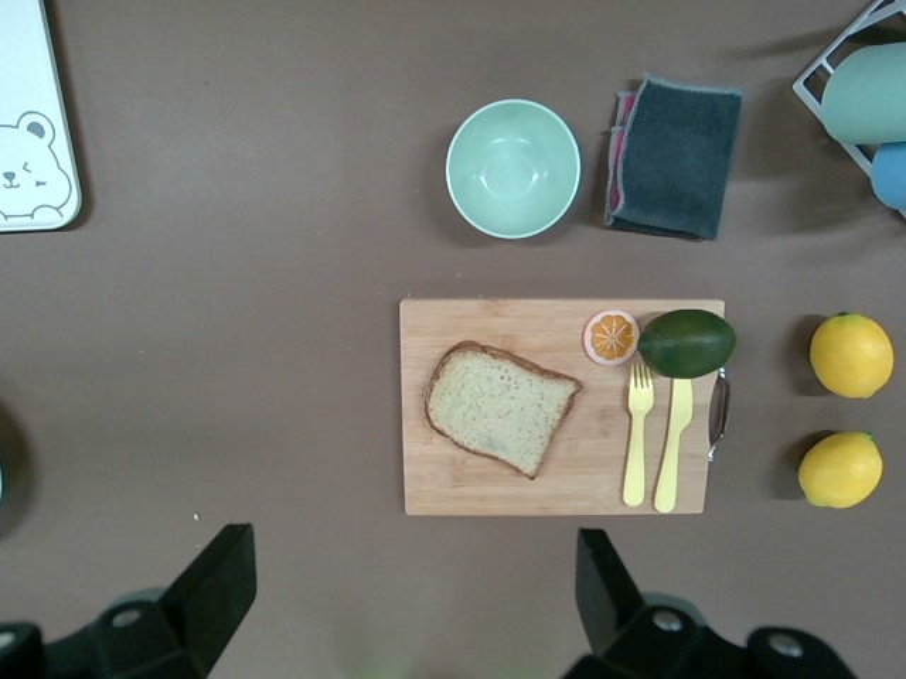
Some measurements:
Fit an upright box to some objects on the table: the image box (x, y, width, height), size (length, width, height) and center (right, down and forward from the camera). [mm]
dark teal folded cloth: [606, 76, 136, 164]; [139, 113, 40]; [207, -170, 515] mm
yellow lemon: [810, 313, 83, 84]; [80, 58, 56]; [390, 12, 542] mm
mint green bowl: [446, 99, 134, 140]; [119, 118, 47]; [54, -157, 516] mm
yellow lemon: [798, 431, 84, 77]; [74, 64, 58]; [396, 131, 566] mm

